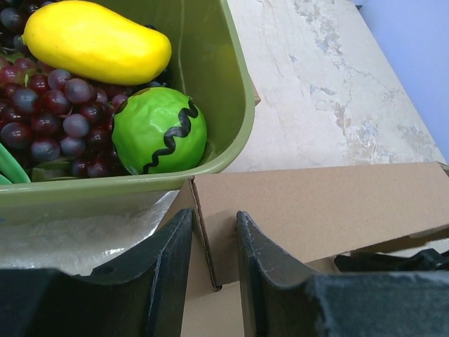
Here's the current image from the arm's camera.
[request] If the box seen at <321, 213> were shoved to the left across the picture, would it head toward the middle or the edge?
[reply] the middle
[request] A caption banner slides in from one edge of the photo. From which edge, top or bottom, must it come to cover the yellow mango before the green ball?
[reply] top
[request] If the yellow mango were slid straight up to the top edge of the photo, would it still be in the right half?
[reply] no
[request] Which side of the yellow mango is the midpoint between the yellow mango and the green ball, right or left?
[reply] right
